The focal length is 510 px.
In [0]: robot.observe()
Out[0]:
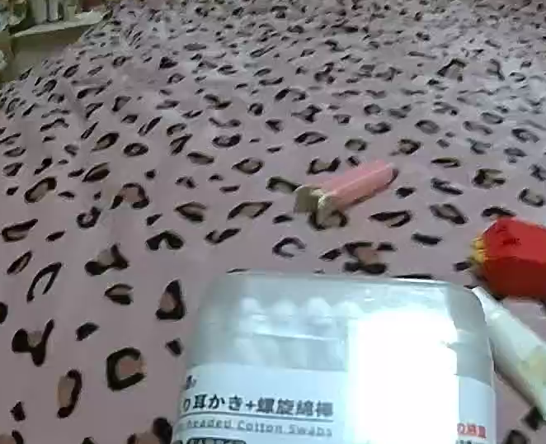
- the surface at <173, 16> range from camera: 112.4cm.
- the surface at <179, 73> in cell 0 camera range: 75.1cm.
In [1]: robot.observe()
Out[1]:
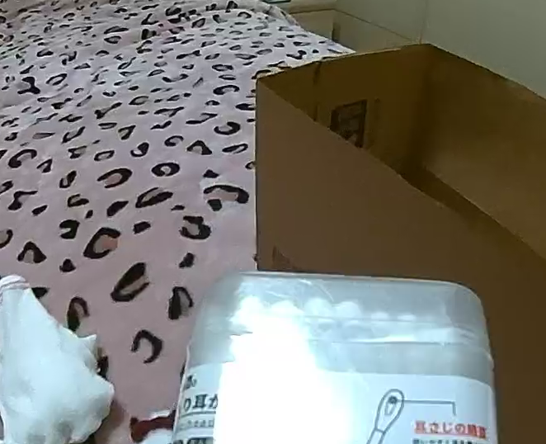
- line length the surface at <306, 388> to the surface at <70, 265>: 36.7cm.
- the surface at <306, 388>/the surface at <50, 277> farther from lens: The surface at <50, 277>.
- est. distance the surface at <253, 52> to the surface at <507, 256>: 75.2cm.
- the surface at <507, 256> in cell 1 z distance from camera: 16.3cm.
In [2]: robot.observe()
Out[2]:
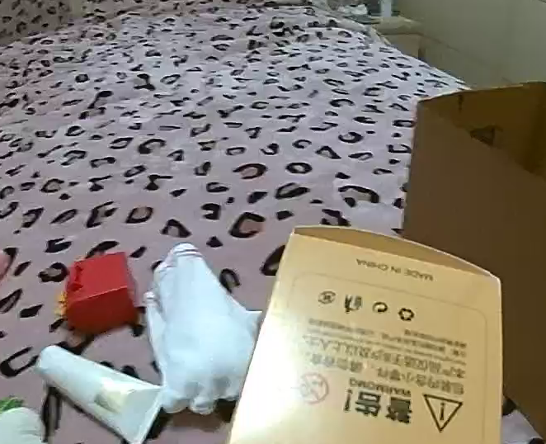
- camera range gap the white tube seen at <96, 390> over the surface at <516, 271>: 4.4cm.
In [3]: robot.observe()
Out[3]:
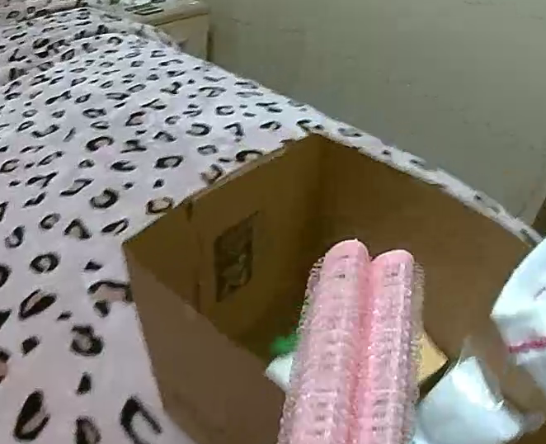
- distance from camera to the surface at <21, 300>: 39.9cm.
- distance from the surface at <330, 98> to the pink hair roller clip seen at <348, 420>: 142.6cm.
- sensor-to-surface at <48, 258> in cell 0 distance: 40.0cm.
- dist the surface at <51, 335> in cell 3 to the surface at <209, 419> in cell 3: 17.5cm.
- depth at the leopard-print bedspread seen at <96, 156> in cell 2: 65.7cm.
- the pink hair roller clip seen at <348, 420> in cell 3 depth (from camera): 9.1cm.
